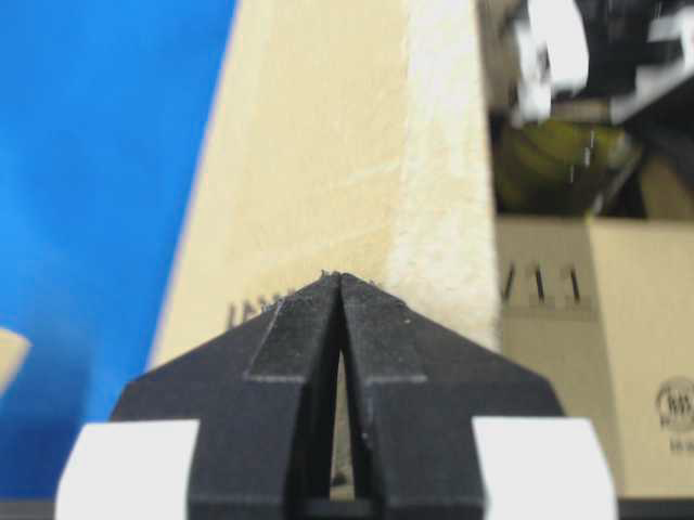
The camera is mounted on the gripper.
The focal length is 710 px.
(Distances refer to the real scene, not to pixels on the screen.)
What is the Euclidean distance between the spot at pixel (127, 61) and the spot at pixel (409, 391)? Reply in plain English. -> Best guess: 40.1 centimetres.
Not the pixel distance, the real one: how far is the spot at pixel (121, 456) from the spot at pixel (543, 407)? Reply in plain English. -> Around 5.0 centimetres, point to point.
distance from camera to the spot at pixel (121, 456)? Reply in plain English. -> I'd say 7.9 centimetres.
